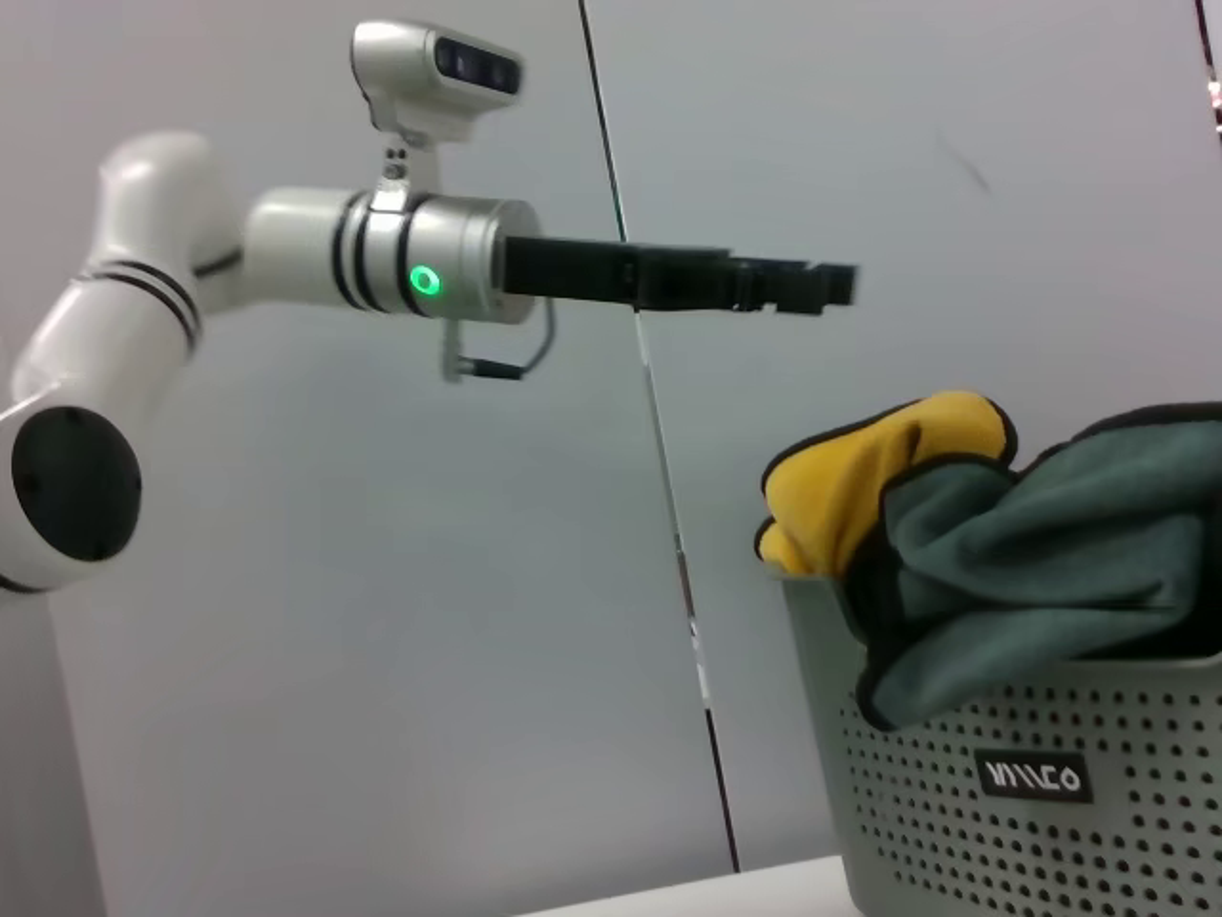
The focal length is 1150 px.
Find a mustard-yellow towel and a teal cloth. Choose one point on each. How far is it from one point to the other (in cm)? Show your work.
Mustard-yellow towel: pixel (869, 488), depth ≈ 56.4 cm
Teal cloth: pixel (1070, 554), depth ≈ 45.5 cm
Gap across the image ≈ 5.9 cm
Depth gap = 56.4 - 45.5 = 10.9 cm
Distance = sqrt(gap across the image^2 + depth gap^2) = sqrt(5.9^2 + 10.9^2) = 12.4 cm
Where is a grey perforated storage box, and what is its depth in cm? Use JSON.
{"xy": [1032, 805], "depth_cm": 49.8}
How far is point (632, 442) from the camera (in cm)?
75.9
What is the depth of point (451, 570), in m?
0.758
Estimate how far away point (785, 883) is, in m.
0.726
